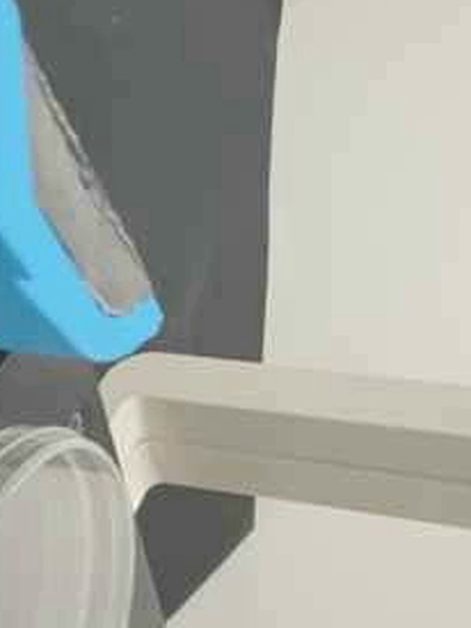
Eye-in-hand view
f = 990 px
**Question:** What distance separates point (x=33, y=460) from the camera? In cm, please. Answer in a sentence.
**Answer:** Point (x=33, y=460) lies at roughly 23.1 centimeters from the camera.

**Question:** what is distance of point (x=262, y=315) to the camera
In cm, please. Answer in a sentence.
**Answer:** Point (x=262, y=315) appears at a camera distance of 102.8 centimeters.

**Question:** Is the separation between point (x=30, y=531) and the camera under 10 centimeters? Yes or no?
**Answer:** No.

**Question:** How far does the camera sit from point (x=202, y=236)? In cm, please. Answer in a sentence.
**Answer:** Judging by eye, point (x=202, y=236) is 85.0 centimeters from the camera.

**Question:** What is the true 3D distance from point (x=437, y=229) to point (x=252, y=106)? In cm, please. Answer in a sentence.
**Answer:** The distance separating point (x=437, y=229) and point (x=252, y=106) is roughly 21.8 centimeters.

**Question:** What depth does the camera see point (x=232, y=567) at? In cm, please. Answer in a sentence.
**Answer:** Seen from the camera, point (x=232, y=567) lies at a depth of 101.1 centimeters.

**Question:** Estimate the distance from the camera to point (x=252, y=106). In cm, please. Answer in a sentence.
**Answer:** The distance from the camera to point (x=252, y=106) is 94.1 centimeters.

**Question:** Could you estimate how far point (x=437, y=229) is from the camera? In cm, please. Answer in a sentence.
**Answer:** The z-distance from the camera to point (x=437, y=229) is 96.7 centimeters.

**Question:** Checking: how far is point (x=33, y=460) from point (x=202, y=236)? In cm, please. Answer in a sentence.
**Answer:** The vector from point (x=33, y=460) to point (x=202, y=236) has a length of 62.7 centimeters.

